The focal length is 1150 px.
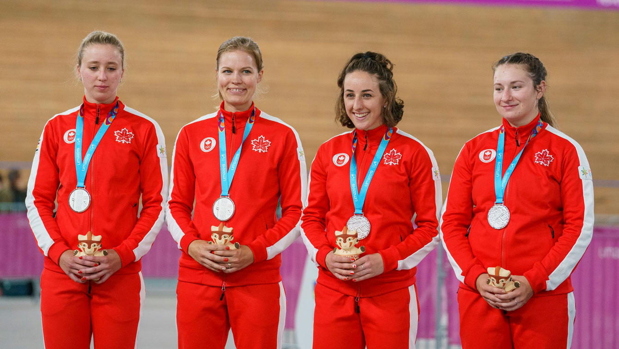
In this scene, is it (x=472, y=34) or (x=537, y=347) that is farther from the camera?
(x=472, y=34)

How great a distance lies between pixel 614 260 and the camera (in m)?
8.90

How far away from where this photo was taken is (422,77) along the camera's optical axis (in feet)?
57.6

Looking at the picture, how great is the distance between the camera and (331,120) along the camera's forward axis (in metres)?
17.3

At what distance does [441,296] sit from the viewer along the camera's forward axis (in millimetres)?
8656

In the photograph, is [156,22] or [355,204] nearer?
[355,204]

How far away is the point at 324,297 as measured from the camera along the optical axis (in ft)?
16.9

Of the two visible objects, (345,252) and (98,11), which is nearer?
(345,252)

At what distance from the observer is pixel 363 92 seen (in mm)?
5383

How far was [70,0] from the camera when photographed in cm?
1670

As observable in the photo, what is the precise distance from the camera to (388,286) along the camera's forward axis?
5113mm

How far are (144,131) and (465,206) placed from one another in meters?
1.62

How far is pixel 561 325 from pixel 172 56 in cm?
1274

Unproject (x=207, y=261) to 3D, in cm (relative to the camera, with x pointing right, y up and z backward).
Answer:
(-44, -38, -502)

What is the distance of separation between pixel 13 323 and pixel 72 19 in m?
6.64

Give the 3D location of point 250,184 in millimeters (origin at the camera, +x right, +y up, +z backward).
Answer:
(-275, -46, -5371)

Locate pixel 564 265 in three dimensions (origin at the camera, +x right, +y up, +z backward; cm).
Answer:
(106, -38, -477)

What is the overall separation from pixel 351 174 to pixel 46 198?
1477 millimetres

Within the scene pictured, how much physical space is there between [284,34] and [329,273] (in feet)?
40.7

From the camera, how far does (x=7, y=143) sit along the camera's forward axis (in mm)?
16281

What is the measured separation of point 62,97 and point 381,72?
11.9 meters
